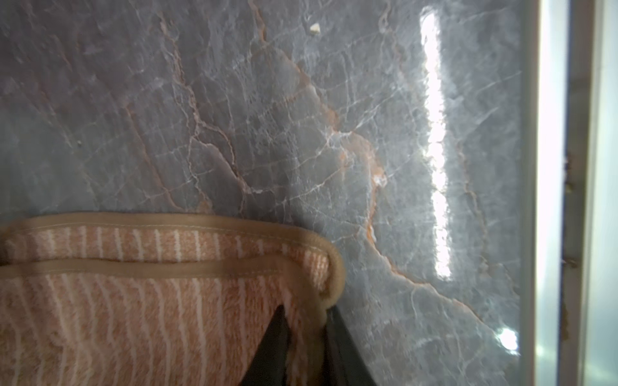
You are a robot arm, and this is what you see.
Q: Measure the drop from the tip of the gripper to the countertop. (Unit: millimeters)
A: 19 mm
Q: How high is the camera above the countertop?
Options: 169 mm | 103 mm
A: 103 mm
